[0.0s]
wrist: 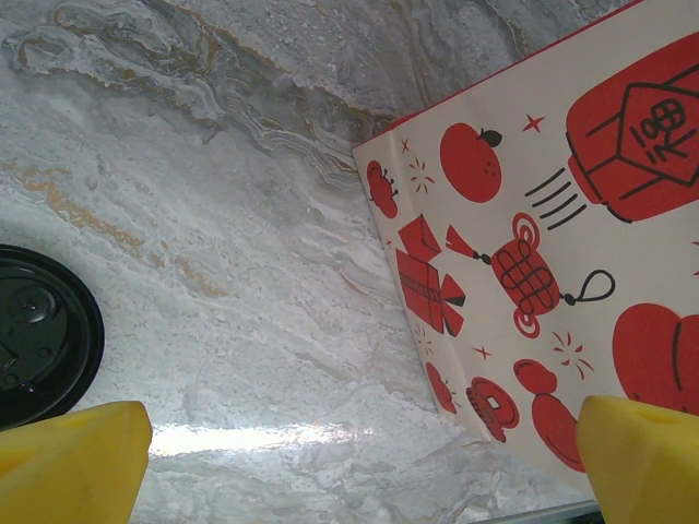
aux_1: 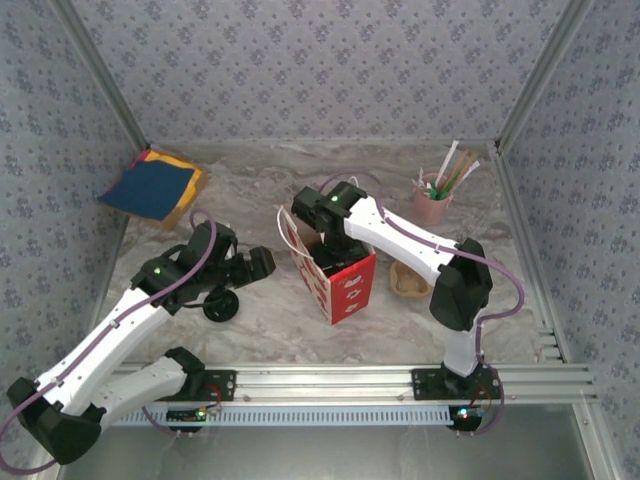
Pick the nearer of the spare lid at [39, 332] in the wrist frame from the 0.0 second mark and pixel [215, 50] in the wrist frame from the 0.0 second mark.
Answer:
the spare lid at [39, 332] in the wrist frame from the 0.0 second mark
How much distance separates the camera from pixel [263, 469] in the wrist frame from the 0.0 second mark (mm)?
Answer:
268 mm
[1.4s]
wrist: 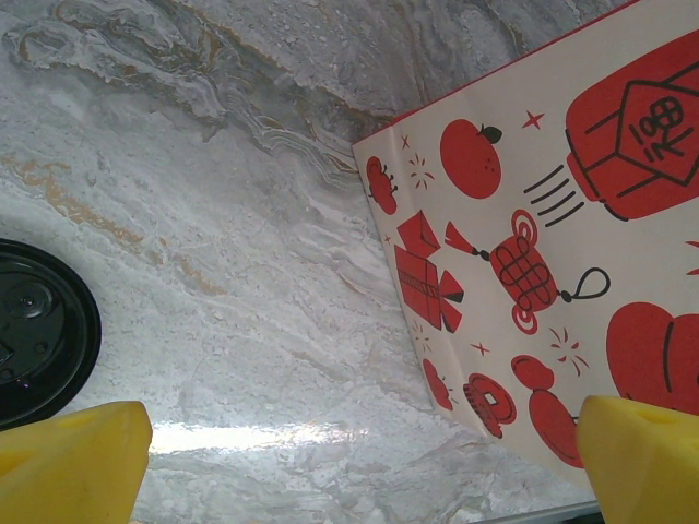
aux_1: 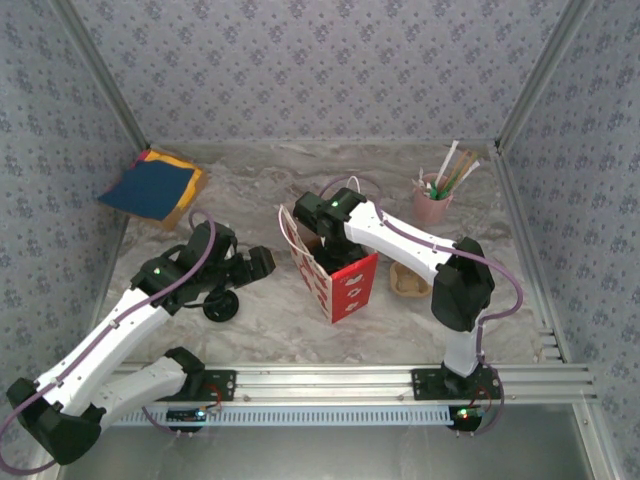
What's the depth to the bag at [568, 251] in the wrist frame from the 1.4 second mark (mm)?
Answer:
172 mm
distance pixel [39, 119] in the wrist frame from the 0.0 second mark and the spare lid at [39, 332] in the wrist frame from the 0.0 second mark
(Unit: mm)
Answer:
106 mm
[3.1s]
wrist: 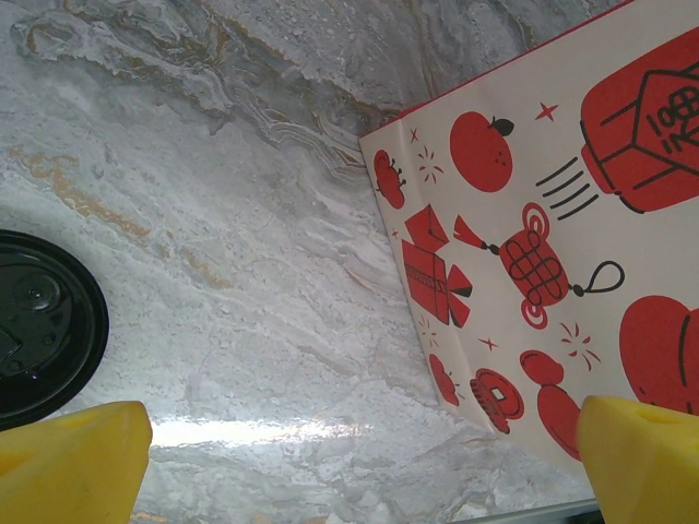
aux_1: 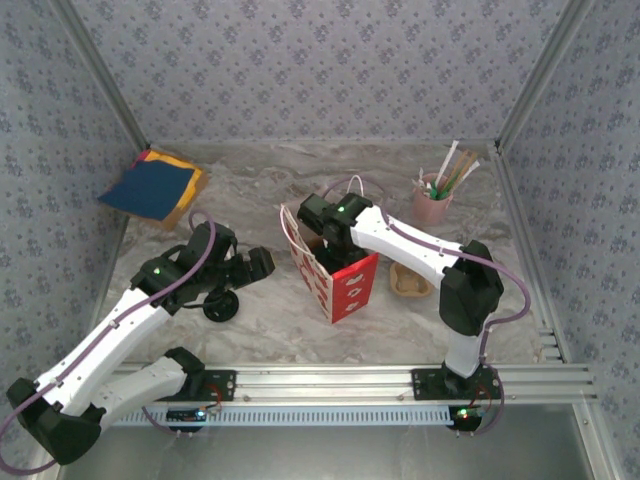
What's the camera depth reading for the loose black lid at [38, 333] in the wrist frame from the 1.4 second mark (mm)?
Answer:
208 mm
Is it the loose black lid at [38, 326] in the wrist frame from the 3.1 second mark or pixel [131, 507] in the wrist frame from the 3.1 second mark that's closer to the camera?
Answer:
pixel [131, 507] in the wrist frame from the 3.1 second mark
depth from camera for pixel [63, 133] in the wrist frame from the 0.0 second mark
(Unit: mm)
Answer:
217 mm
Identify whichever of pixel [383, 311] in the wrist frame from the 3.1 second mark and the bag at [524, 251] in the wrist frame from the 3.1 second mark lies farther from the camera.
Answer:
pixel [383, 311] in the wrist frame from the 3.1 second mark
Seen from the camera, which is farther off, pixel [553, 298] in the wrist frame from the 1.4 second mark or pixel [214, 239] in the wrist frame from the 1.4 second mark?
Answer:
pixel [214, 239] in the wrist frame from the 1.4 second mark
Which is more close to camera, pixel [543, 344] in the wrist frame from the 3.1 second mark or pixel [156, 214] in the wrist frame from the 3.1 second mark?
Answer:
pixel [543, 344] in the wrist frame from the 3.1 second mark
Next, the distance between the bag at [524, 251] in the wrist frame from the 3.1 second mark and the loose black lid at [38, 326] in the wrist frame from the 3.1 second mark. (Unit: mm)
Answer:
236 mm
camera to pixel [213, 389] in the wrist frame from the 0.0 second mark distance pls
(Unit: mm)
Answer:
253 mm
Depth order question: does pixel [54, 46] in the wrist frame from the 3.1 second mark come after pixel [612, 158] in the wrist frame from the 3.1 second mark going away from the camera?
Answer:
yes
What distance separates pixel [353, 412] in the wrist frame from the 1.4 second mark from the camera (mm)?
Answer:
297 mm
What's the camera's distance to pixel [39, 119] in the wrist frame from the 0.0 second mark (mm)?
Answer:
212 mm
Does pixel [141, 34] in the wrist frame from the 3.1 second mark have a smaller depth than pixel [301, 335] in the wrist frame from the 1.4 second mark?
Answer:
yes
